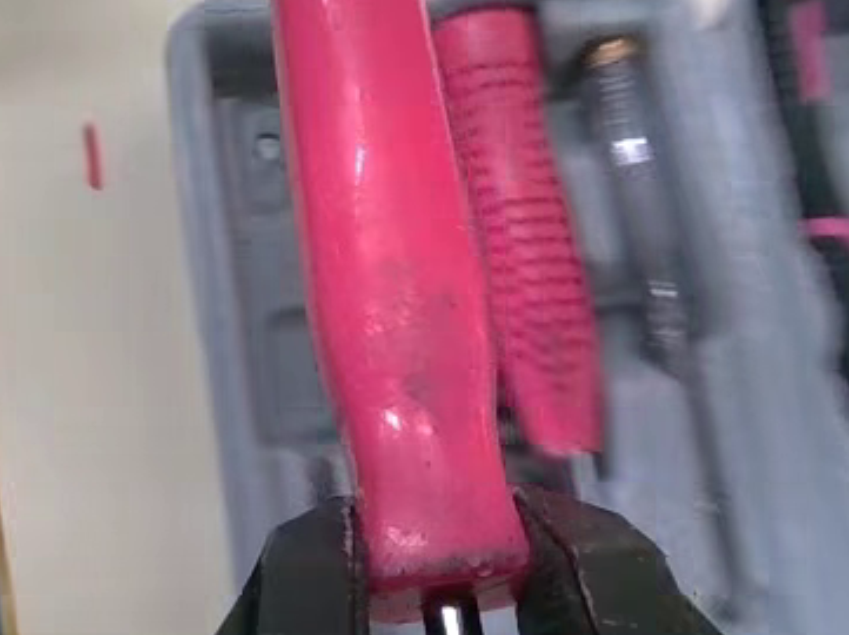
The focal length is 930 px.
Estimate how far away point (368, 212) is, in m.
0.10
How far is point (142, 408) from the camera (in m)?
0.20
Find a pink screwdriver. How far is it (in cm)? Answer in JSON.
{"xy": [391, 234], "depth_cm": 10.0}
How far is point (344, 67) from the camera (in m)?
0.11
